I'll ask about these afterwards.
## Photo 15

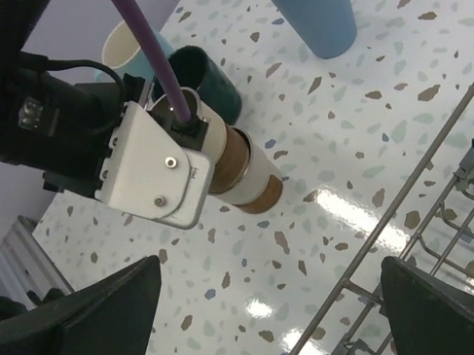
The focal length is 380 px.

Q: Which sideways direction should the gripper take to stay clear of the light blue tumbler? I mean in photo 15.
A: Left
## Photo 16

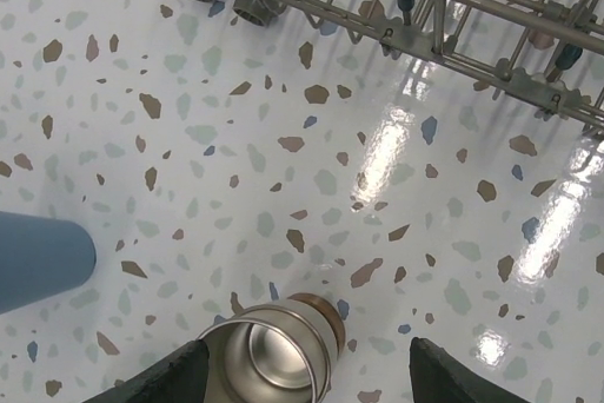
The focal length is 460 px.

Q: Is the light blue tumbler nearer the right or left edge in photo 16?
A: Left
